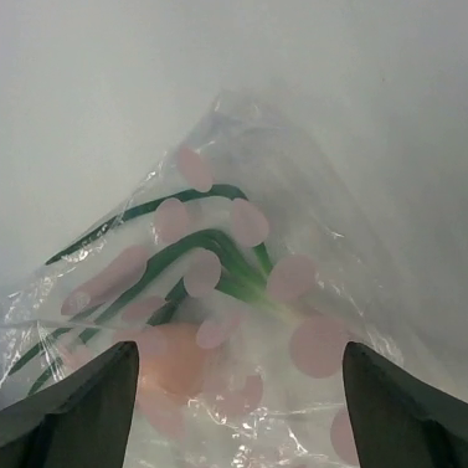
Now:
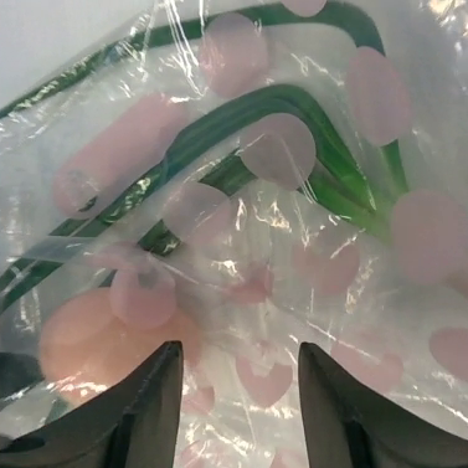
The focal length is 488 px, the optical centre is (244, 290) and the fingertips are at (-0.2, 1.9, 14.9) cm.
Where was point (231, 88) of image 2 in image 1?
[171, 237]
